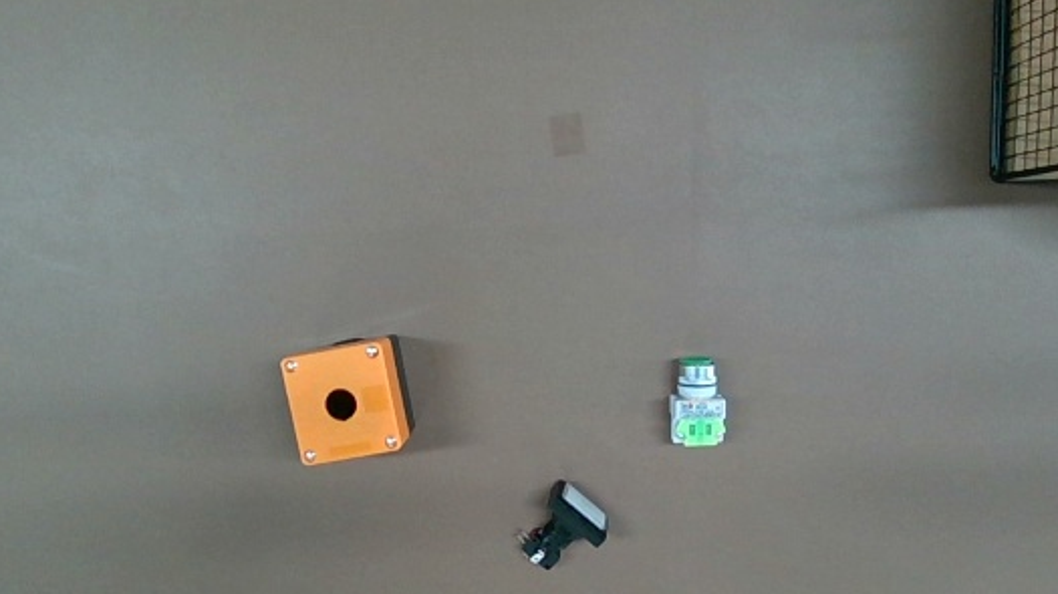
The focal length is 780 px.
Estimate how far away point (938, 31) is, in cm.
56.6
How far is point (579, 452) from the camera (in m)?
0.60
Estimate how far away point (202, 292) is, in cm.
59.1
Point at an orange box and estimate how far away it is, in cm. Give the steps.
Pixel: (349, 395)
Edge pixels: (291, 411), (406, 390)
Apparent size = √((406 - 291)² + (411 - 390)²) = 117 px
True size ≈ 8.0 cm
Depth = focal length × true size / apparent size = 780 × 8.0 / 117 = 53.3 cm
